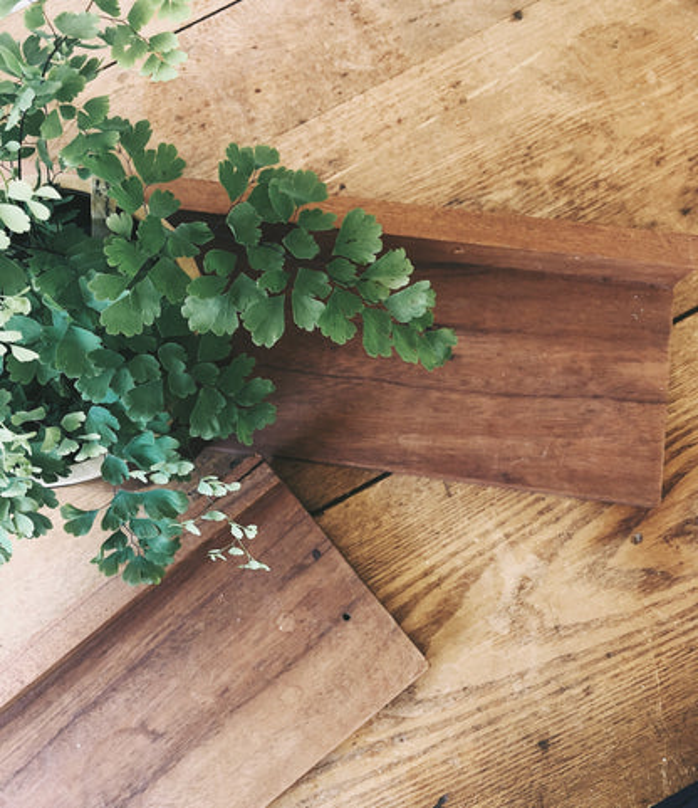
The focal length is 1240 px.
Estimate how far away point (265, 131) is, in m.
0.61
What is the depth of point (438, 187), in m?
0.61
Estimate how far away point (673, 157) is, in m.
0.62
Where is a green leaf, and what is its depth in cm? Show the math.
Location: (133, 309)
Edges: (106, 330), (156, 291)
Span in pixels = sqrt((156 - 106)**2 + (330 - 291)**2) = 63 px
Actual span ~ 2.2 cm
Depth = focal length * actual span / span in pixels = 1240 * 2.2 / 63 = 43.3 cm
